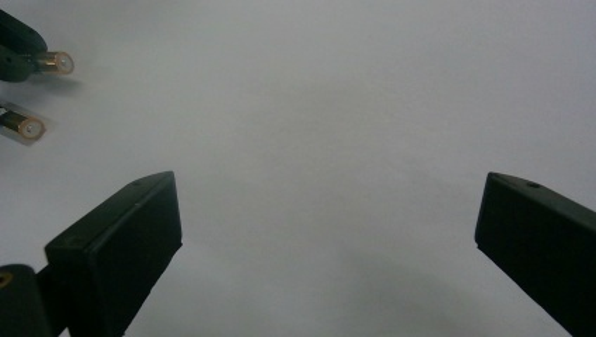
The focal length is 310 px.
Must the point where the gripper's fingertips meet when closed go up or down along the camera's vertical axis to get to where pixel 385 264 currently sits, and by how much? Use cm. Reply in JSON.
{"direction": "down", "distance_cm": 3.6}

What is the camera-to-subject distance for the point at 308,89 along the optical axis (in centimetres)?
18.9

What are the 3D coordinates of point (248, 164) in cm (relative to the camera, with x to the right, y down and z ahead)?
(-2.7, -0.2, 17.0)

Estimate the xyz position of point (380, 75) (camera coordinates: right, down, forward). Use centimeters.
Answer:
(5.2, -5.9, 19.0)

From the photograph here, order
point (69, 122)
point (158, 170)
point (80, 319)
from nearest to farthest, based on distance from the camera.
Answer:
point (80, 319)
point (158, 170)
point (69, 122)

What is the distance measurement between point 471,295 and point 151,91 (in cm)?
21.3

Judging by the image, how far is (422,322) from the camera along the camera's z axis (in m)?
0.129

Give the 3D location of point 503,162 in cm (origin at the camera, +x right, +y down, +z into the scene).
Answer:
(10.8, -0.4, 15.7)

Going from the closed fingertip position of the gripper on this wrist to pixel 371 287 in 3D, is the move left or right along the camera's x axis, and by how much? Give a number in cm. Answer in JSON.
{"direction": "right", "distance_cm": 2.5}

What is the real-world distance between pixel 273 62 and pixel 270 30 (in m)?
0.032

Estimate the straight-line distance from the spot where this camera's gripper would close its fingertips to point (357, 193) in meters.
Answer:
0.050

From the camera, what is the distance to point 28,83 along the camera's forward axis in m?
0.214

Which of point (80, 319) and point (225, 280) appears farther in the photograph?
point (225, 280)

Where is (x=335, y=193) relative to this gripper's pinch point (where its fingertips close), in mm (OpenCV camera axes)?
(11, 4, 46)

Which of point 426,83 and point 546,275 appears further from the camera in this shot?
point 426,83

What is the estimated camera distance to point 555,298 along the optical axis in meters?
0.072

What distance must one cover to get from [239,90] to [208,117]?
0.086ft

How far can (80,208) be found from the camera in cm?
16.7

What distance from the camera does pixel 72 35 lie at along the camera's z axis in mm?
233

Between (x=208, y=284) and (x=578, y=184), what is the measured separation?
0.186 meters

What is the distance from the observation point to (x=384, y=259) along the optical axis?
0.142 meters

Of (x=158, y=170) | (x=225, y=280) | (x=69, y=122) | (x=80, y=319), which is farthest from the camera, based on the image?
(x=69, y=122)

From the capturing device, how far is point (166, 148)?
17.9 cm

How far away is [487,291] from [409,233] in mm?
39

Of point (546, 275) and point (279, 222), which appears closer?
point (546, 275)

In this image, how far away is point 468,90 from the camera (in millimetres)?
179

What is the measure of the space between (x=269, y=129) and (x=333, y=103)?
4.2cm
